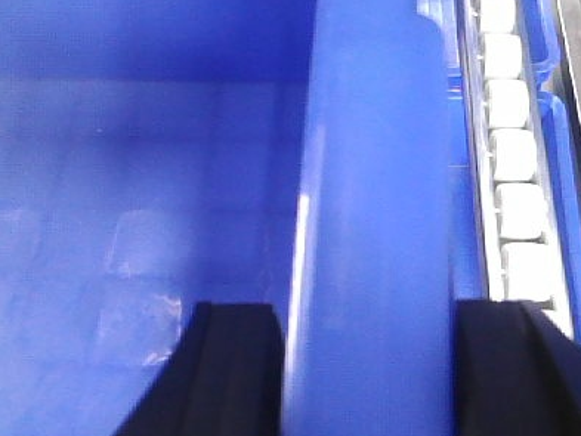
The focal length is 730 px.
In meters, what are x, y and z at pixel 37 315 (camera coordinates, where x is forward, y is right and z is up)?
(0.287, -0.093, -0.036)

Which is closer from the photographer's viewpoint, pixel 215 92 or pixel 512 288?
pixel 215 92

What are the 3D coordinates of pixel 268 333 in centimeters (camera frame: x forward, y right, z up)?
(10.2, -0.3, -1.6)

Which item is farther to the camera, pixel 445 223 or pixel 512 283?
pixel 512 283

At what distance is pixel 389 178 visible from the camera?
10.7 cm

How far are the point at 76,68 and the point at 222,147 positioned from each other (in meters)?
0.070

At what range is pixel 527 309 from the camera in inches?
4.16

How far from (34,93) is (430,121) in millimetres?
248

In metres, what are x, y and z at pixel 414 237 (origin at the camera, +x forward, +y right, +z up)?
(0.103, 0.017, -0.003)

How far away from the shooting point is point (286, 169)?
322mm

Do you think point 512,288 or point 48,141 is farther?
point 512,288

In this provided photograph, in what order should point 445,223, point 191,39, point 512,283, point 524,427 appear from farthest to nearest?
1. point 512,283
2. point 191,39
3. point 445,223
4. point 524,427

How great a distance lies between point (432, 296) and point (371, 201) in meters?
0.016

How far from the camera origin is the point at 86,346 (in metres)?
0.283

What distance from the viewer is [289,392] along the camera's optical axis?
94 mm

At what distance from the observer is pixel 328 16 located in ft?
0.408

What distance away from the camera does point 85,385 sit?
277mm

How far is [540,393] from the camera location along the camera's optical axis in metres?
0.089

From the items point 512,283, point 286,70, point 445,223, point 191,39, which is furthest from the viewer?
point 512,283

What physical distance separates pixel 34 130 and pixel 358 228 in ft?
0.794

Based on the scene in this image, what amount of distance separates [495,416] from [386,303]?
21 mm

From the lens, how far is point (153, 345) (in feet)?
0.927

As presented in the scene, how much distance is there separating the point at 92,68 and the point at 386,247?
0.239m
